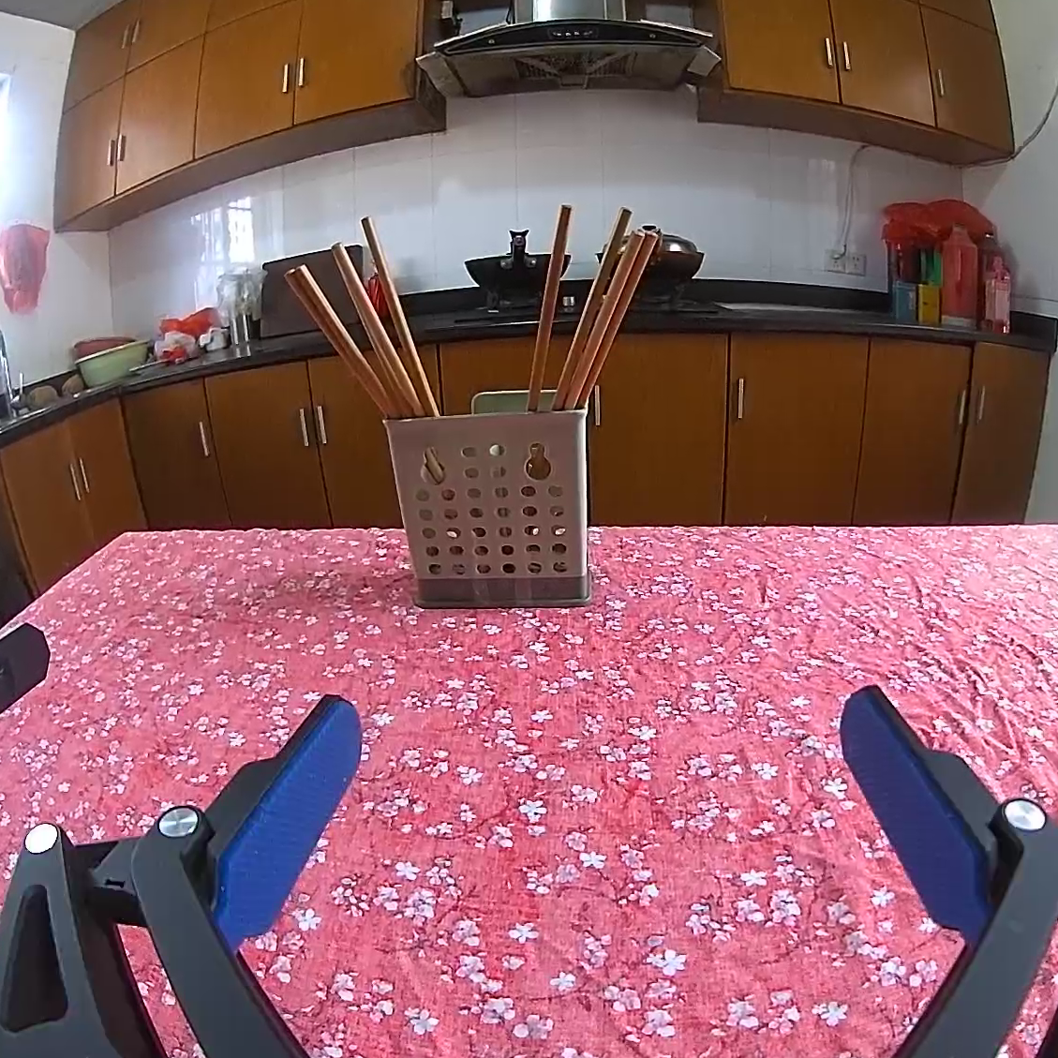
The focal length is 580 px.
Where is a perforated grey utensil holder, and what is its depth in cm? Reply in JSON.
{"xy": [491, 490], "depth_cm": 38.0}
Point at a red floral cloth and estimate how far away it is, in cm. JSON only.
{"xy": [605, 887], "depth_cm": 20.8}
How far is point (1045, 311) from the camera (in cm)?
145.6
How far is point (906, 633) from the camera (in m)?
0.372
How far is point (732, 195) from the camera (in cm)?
178.2
